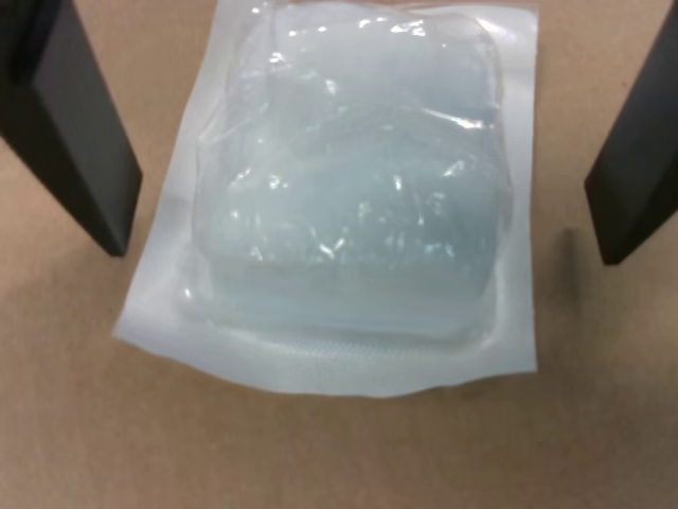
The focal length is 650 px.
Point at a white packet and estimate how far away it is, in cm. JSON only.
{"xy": [208, 306], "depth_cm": 11.5}
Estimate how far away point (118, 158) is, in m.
0.108
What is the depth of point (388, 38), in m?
0.108
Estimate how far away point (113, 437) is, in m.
0.109
